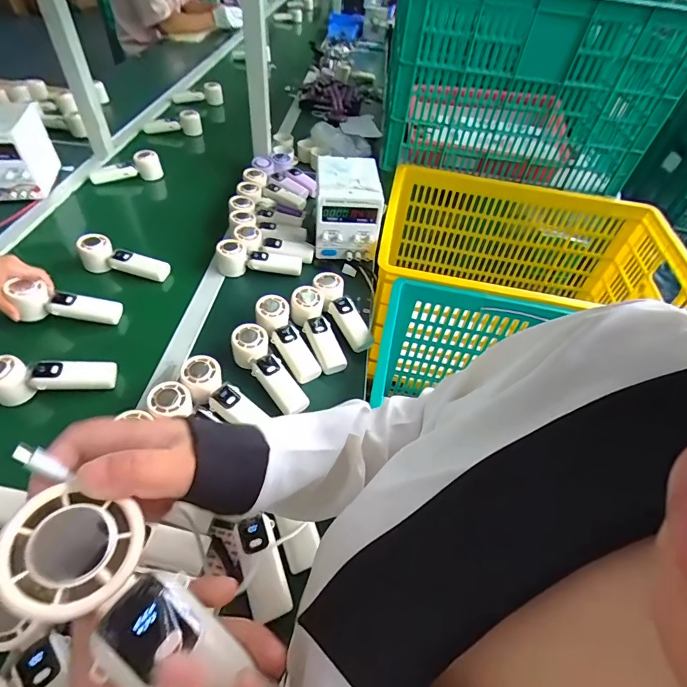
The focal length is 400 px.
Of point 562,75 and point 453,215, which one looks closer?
point 453,215

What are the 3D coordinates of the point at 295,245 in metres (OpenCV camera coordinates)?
(-0.100, -0.203, 0.839)

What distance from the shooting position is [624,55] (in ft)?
2.83

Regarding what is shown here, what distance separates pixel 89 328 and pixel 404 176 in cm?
82.6

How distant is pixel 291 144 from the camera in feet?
3.77

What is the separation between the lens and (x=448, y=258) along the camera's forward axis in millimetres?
1237

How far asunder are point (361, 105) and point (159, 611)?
5.356 feet

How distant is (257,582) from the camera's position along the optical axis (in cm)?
43.8

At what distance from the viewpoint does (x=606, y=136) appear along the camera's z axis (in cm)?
101.9

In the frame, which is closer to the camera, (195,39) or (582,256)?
(582,256)

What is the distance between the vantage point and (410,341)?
0.89 meters

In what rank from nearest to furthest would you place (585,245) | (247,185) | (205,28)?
(247,185) → (585,245) → (205,28)

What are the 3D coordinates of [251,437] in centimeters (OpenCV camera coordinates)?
(-5.7, 5.8, 25.0)

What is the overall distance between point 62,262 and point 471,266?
1.13 meters

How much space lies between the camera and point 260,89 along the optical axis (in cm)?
95.7

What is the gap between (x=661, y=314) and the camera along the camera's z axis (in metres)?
0.18

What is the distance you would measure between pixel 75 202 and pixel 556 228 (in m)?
1.28

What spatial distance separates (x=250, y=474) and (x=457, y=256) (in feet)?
3.68

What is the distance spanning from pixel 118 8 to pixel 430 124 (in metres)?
1.94

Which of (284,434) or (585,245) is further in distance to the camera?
(585,245)

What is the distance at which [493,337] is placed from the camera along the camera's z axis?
823 mm

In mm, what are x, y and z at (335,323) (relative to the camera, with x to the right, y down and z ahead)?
(-15, -36, 719)

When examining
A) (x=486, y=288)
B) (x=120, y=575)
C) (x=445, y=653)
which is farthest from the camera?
(x=486, y=288)
